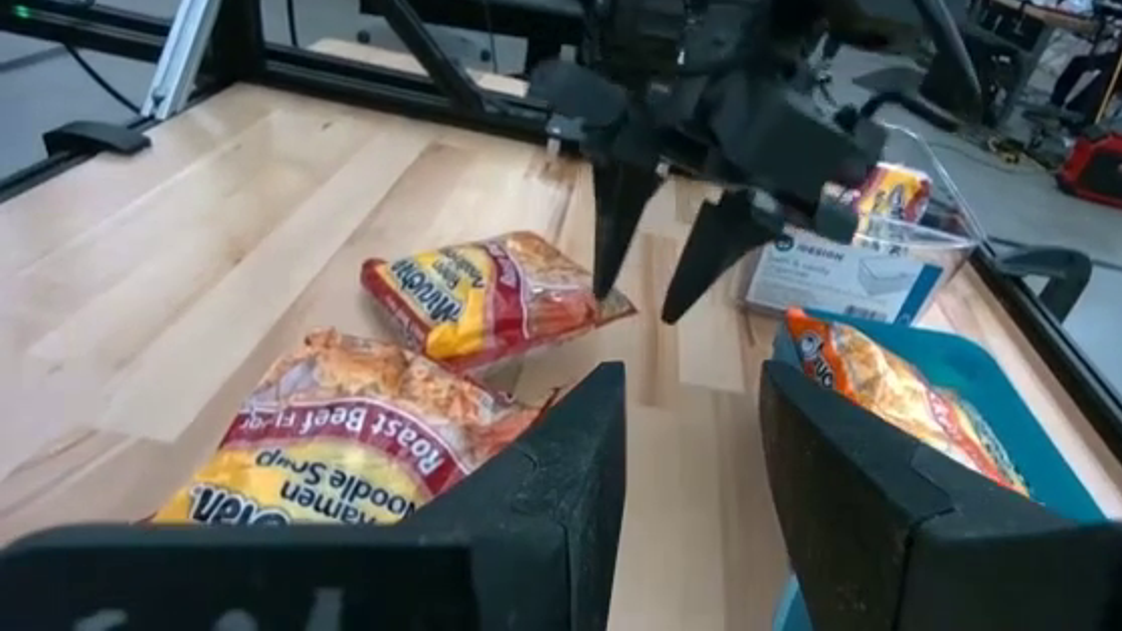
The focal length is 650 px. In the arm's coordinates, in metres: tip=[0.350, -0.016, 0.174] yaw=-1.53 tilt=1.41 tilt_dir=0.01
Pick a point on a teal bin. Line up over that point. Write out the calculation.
Teal bin: pixel (954, 362)
Going straight down, the gripper lands: below the picture
Gap right in the picture ~ 0.199 m
Gap up in the picture ~ 0.210 m
Picture right, in the arm's axes = (cos(yaw), sin(yaw)) = (cos(-1.53), sin(-1.53)) = (0.041, -0.999)
Picture up, in the arm's axes = (-sin(yaw), cos(yaw)) = (0.999, 0.041)
Move = gap right * picture right + gap up * picture up = 0.199 * (0.041, -0.999) + 0.210 * (0.999, 0.041) = (0.218, -0.190) m
Target = tip + move = (0.350, -0.016) + (0.218, -0.190) = (0.568, -0.206) m
Distance to move = sqrt(0.218**2 + (-0.190)**2) = 0.289 m
Lined up before the move (within 0.02 m)? 0.289 >= 0.02, so no
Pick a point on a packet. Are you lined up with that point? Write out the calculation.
Packet: pixel (489, 298)
Going straight down, the gripper lands: below the picture
Gap right in the picture ~ -0.061 m
Gap up in the picture ~ 0.189 m
Picture right, in the arm's axes = (cos(yaw), sin(yaw)) = (cos(-1.53), sin(-1.53)) = (0.041, -0.999)
Picture up, in the arm's axes = (-sin(yaw), cos(yaw)) = (0.999, 0.041)
Move = gap right * picture right + gap up * picture up = -0.061 * (0.041, -0.999) + 0.189 * (0.999, 0.041) = (0.186, 0.069) m
Target = tip + move = (0.350, -0.016) + (0.186, 0.069) = (0.536, 0.053) m
Distance to move = sqrt(0.186**2 + 0.069**2) = 0.198 m
Lined up (within 0.02 m)? 0.198 >= 0.02, so no
